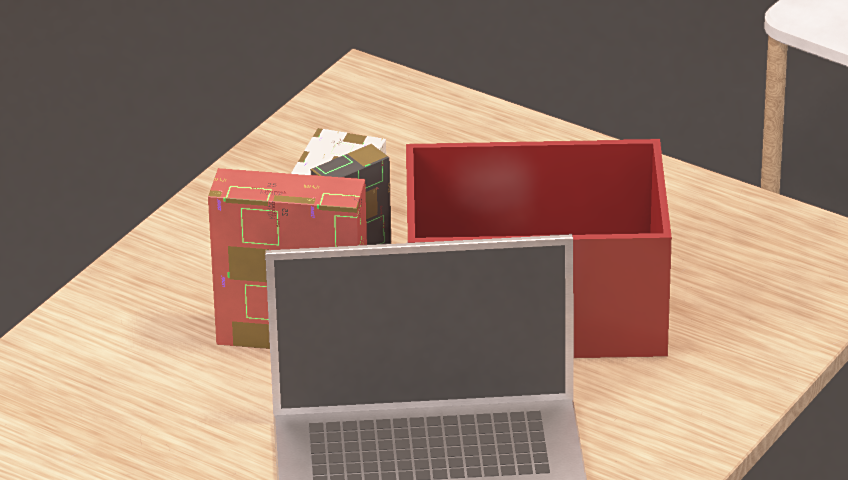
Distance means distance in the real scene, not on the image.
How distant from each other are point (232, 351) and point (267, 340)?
0.043m

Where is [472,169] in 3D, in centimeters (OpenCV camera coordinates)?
(5.7, -8.3, 426.3)

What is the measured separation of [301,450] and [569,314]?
13.30 inches

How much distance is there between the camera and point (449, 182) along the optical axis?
4.273 m

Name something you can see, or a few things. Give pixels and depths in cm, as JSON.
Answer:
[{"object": "laptop", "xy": [424, 361], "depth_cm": 407.0}]

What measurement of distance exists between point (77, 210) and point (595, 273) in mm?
1657

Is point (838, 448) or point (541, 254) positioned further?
point (838, 448)

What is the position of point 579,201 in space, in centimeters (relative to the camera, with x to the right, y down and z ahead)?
(18.5, -4.6, 429.2)

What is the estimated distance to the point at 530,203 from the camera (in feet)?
14.084

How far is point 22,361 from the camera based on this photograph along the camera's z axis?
4.197 m

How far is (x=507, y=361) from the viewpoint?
160.52 inches

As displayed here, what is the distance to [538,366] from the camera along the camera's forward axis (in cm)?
408.3

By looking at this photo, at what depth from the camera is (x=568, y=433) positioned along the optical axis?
4056 millimetres

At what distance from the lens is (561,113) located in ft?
19.044

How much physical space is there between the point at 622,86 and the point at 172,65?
74.2 centimetres

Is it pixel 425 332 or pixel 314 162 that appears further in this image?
pixel 314 162

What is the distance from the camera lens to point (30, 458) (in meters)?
4.051

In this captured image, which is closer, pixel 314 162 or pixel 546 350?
pixel 546 350
